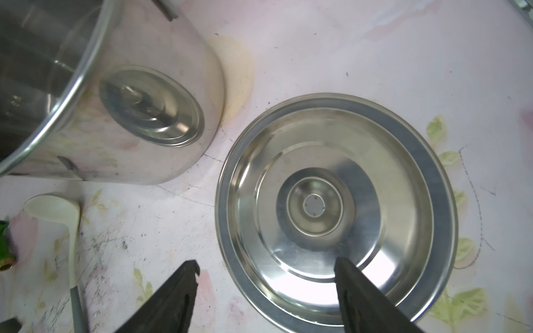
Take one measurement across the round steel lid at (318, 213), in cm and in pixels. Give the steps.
Actual size ≈ 26.6 cm
Opposite edges: (217, 229), (451, 193)
Size in the image = √((451 − 217)² + (229 − 193)²) = 237 px
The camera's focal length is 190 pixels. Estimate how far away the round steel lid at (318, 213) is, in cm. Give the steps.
Distance = focal length × actual size / size in the image = 190 × 26.6 / 237 = 21.3 cm
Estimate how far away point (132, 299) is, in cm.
28.4
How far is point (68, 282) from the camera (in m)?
0.332
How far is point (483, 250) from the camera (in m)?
0.174
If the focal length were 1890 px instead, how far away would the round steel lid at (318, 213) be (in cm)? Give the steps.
Distance = focal length × actual size / size in the image = 1890 × 26.6 / 237 = 212.1 cm
